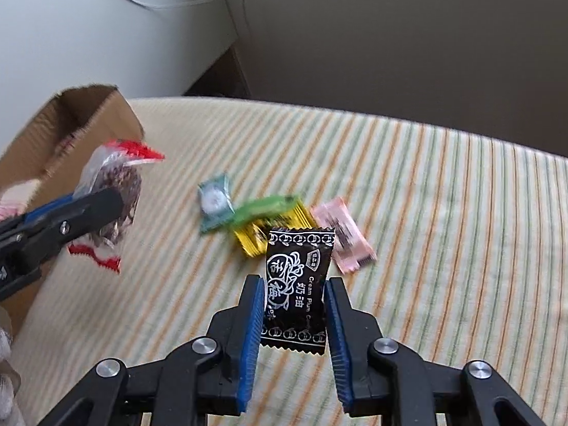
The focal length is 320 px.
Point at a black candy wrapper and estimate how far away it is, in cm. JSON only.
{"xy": [297, 265], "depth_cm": 12.1}
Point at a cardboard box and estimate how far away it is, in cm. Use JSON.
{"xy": [101, 109], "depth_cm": 22.8}
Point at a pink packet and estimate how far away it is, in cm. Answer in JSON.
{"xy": [351, 248], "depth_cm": 17.9}
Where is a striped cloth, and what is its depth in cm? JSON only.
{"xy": [545, 267], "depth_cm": 14.4}
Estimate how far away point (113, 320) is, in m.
0.183
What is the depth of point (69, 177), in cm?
21.6
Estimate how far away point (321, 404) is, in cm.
13.5
